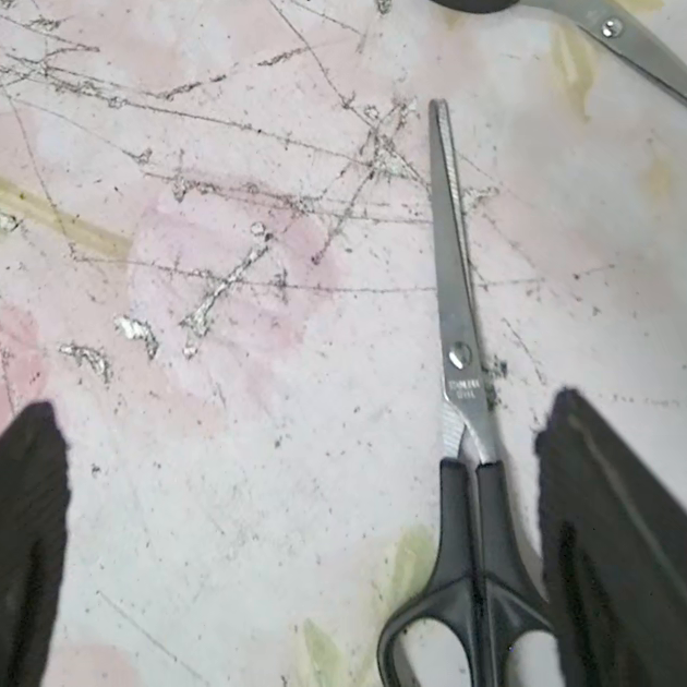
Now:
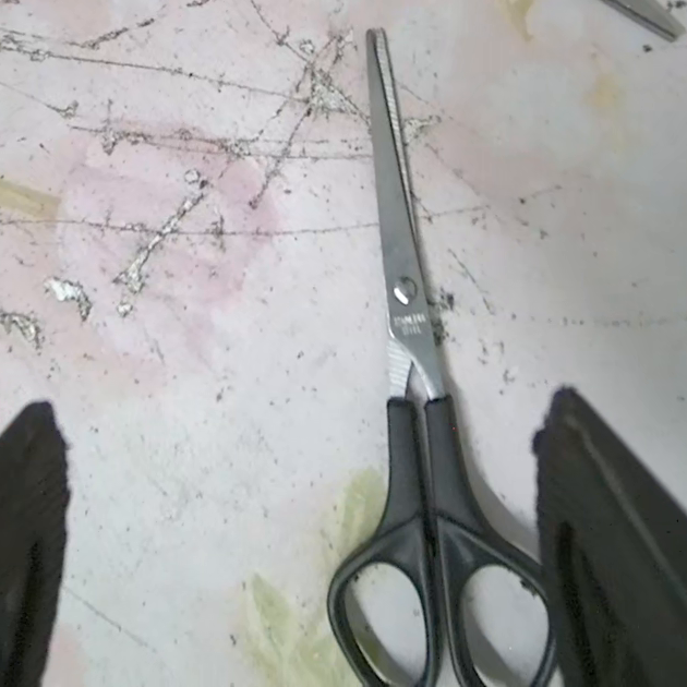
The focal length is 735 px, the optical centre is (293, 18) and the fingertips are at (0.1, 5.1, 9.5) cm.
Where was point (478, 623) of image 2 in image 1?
[522, 683]
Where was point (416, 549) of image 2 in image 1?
[464, 608]
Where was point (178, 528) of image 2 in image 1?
[234, 567]
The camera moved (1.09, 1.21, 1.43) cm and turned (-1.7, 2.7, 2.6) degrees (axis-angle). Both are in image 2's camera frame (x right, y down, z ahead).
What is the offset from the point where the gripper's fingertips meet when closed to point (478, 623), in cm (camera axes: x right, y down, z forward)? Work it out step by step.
Match in image 1: (522, 683)
Lens distortion: small
Without the rotation = (522, 683) rotated by (1.7, -2.7, -2.6) degrees = (507, 626)
Shift in x = 507 - 478 = 29 px
Pixels from centre = 507 - 293 = 214 px
Depth = (focal length * move right - pixels from centre * move ahead) / shift = (735 * 1.09 - 214 * 1.43) / 29 = (801.15 - 306.02) / 29 = 495.13 / 29 = 17.1 cm
Right of the camera ≈ 4.3 cm
Down from the camera ≈ 13.2 cm
Offset = (right, down, depth) - fingertips = (4.3, 13.2, 17.1) - (0.1, 5.1, 9.5) = (4.2, 8.1, 7.6) cm
Would closing now pinch that exact spot? no
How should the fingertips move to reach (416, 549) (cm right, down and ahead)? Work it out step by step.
Match in image 1: (464, 608)
Lens distortion: small
Without the rotation = (464, 608) rotated by (1.7, -2.7, -2.6) degrees = (450, 560)
Shift in x = 450 - 416 = 34 px
Pixels from centre = 450 - 293 = 157 px
Depth = (focal length * move right - pixels from centre * move ahead) / shift = (735 * 1.09 - 157 * 1.43) / 34 = (801.15 - 224.51) / 34 = 576.64 / 34 = 17.0 cm
Right of the camera ≈ 2.8 cm
Down from the camera ≈ 11.5 cm
Offset = (right, down, depth) - fingertips = (2.8, 11.5, 17.0) - (0.1, 5.1, 9.5) = (2.7, 6.4, 7.5) cm
Would closing now pinch that exact spot? no
